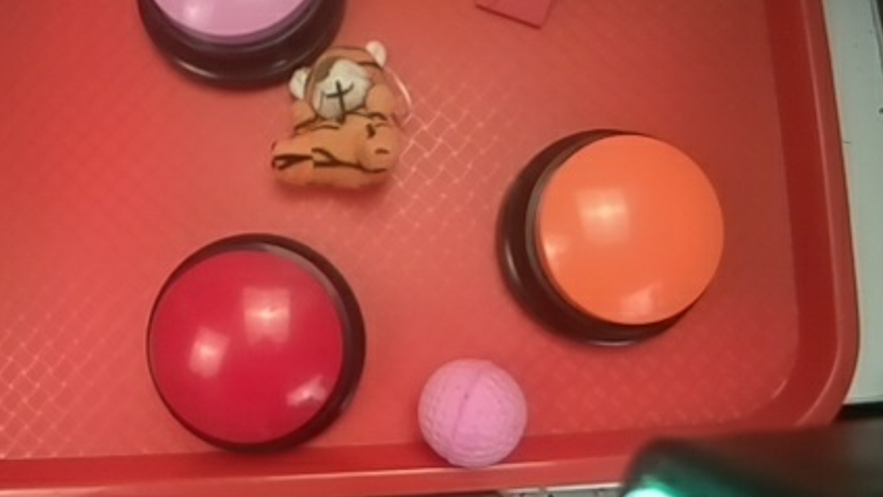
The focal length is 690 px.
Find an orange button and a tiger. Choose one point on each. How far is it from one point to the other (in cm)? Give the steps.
Orange button: at (620, 229), depth ~ 24.3 cm
Tiger: at (345, 127), depth ~ 25.2 cm
Offset across the image ~ 10.5 cm
Depth offset = 25.2 - 24.3 = 0.9 cm
Distance = sqrt(offset across the image**2 + depth offset**2) = sqrt(10.5**2 + 0.9**2) = 10.5 cm
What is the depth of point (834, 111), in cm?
27.2
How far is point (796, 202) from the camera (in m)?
0.281
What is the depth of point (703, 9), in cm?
28.8
